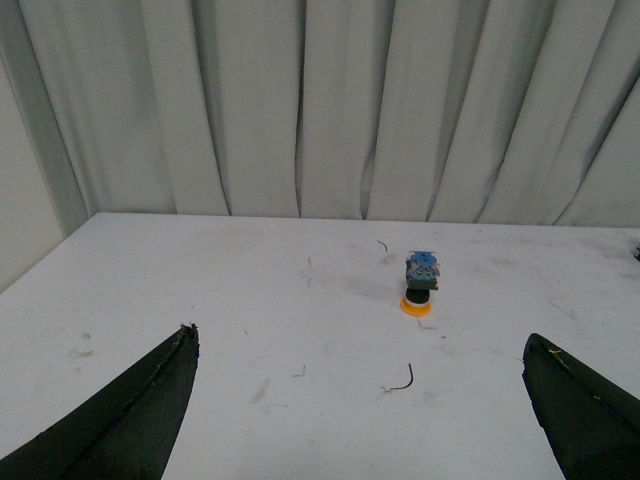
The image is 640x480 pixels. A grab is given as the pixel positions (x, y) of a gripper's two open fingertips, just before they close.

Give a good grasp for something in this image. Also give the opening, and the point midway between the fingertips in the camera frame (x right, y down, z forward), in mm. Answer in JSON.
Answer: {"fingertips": [[395, 274], [447, 284]], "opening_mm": 62, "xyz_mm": [122, 41, 484]}

